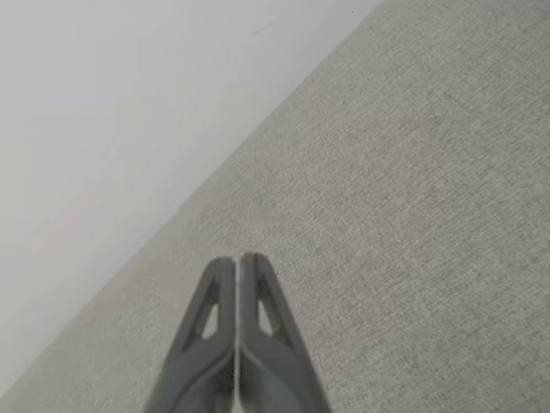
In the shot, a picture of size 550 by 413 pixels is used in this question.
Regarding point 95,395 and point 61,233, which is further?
point 61,233

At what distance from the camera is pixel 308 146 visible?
1.125 feet

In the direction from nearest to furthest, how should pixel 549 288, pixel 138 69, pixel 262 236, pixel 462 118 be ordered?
pixel 549 288 < pixel 462 118 < pixel 262 236 < pixel 138 69

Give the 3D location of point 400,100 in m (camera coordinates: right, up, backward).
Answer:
(0.071, 0.061, -0.297)

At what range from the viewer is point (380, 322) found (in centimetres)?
22.0

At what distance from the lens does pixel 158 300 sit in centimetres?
37.1

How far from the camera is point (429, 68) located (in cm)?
29.6

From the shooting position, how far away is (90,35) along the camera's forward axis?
0.566 meters

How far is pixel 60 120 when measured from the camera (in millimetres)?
609

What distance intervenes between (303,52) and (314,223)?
387 millimetres

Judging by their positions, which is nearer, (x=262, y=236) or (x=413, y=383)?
(x=413, y=383)

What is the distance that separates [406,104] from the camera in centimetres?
29.1

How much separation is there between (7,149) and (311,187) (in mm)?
471

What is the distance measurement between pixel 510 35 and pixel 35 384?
486 mm

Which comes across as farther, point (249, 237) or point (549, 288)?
point (249, 237)

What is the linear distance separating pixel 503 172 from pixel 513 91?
0.045 m

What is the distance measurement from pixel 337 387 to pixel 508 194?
0.105 m

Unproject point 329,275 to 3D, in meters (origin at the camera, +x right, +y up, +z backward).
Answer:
(0.026, -0.034, -0.255)

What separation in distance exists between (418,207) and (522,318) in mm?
71

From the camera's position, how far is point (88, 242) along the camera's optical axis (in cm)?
71.0

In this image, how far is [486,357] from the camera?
184mm

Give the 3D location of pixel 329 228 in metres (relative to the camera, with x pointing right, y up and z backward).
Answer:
(0.029, -0.011, -0.275)

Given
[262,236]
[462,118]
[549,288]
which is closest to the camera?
[549,288]
